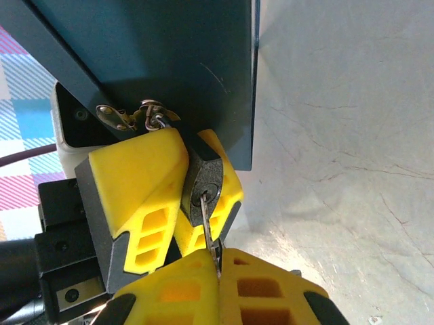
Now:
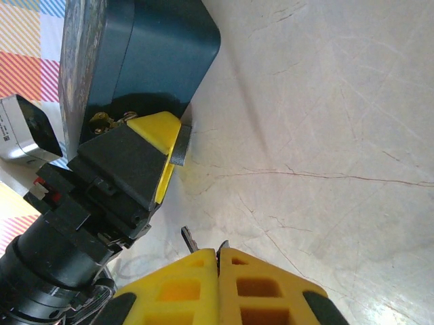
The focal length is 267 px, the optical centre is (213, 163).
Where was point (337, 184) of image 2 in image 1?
out of view
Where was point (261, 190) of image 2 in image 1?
[424, 201]
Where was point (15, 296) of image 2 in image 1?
moved
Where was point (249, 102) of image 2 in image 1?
[422, 75]
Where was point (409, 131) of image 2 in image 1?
out of view
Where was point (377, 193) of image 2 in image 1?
out of view
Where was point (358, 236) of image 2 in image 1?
out of view
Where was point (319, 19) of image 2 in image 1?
out of view
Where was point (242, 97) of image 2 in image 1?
[408, 67]
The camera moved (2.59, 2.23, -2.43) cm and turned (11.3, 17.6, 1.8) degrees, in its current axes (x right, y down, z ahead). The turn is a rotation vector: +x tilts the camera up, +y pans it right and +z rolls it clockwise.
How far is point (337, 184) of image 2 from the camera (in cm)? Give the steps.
Match in image 1: out of view, so can't triangulate
Depth ~ 11.6 cm
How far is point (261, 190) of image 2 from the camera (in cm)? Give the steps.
Match in image 1: (424, 201)
Lens distortion: small
With the camera's turn undone = (424, 201) rotated by (-11.3, -17.6, -1.8) degrees = (321, 241)
Disparity in x = 321 - 261 = 60 px
Pixels from centre = 321 - 213 = 108 px
Depth = (focal length * move right - pixels from centre * move ahead) / disparity = (267 * 2.59 - 108 * (-2.43)) / 60 = (691.53 - (-262.44)) / 60 = 953.97 / 60 = 15.9 cm
